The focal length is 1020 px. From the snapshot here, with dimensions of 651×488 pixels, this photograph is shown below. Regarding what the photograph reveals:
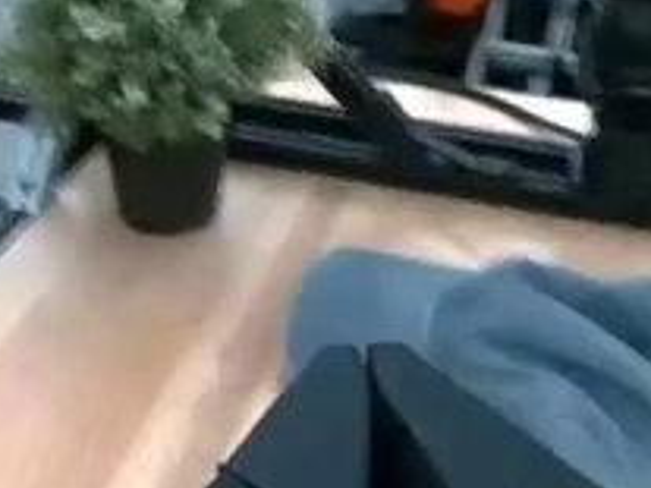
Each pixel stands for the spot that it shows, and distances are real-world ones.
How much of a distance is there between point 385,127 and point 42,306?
0.260m

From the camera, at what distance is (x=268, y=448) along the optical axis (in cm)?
7.8

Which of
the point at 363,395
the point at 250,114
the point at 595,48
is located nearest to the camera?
the point at 363,395

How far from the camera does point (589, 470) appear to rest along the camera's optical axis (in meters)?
0.437

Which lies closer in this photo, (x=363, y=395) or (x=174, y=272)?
(x=363, y=395)

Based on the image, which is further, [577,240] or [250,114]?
[250,114]

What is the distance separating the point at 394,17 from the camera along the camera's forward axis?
280.8 cm

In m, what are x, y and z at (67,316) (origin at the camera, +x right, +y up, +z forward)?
(-0.143, -0.040, 0.553)

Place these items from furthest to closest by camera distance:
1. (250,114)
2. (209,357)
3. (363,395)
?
1. (250,114)
2. (209,357)
3. (363,395)

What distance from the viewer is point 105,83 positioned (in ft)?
1.685

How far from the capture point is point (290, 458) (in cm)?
7.6

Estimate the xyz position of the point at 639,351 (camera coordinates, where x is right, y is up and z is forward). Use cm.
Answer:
(15.3, -5.2, 51.0)

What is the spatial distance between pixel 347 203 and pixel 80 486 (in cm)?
28.8

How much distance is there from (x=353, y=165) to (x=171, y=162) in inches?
6.05

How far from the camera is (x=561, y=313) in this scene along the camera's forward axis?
496 millimetres

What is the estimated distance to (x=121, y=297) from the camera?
0.570 meters

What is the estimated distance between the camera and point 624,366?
48.9 centimetres

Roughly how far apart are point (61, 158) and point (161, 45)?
0.181 meters

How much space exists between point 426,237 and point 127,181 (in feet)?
0.620

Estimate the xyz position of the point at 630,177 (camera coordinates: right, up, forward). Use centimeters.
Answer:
(19.2, 4.2, 65.7)

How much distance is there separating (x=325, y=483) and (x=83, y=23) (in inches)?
18.40

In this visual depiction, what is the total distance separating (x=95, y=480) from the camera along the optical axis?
1.500 ft
